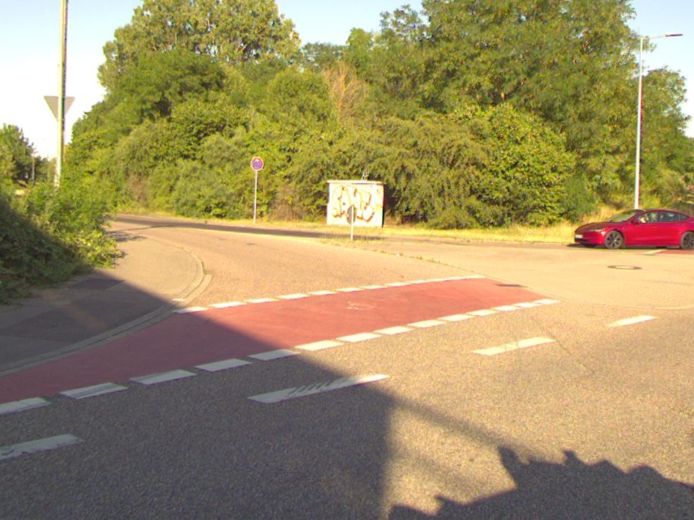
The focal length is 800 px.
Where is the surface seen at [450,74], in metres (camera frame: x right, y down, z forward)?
(7.16, -12.54, 56.44)

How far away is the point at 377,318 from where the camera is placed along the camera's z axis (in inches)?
404

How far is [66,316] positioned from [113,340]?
1476 mm

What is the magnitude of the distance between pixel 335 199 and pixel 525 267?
66.5 feet

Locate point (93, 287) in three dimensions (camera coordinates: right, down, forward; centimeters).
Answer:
(-384, 40, 1195)

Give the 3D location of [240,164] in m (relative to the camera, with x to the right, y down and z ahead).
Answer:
(-5.73, -4.95, 42.33)

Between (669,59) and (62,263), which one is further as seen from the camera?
(669,59)

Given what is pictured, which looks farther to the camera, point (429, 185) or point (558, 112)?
point (558, 112)

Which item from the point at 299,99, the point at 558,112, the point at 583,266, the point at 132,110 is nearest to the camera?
the point at 583,266

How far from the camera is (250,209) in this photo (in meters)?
40.7

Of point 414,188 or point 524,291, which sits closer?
point 524,291

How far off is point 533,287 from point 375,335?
620 cm

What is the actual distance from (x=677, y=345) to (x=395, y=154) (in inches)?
1088

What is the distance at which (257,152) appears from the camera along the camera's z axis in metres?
35.9

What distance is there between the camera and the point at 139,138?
4542 centimetres

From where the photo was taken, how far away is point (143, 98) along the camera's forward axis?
163 ft

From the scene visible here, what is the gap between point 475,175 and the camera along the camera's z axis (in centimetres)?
3599

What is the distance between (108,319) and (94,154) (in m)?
52.8

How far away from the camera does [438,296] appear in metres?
12.6

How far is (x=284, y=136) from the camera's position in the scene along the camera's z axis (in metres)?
42.8

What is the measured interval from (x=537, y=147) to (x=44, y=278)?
28752mm

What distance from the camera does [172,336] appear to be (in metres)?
8.64

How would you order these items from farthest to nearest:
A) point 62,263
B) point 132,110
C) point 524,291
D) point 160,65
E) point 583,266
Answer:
point 132,110 > point 160,65 > point 583,266 > point 524,291 > point 62,263
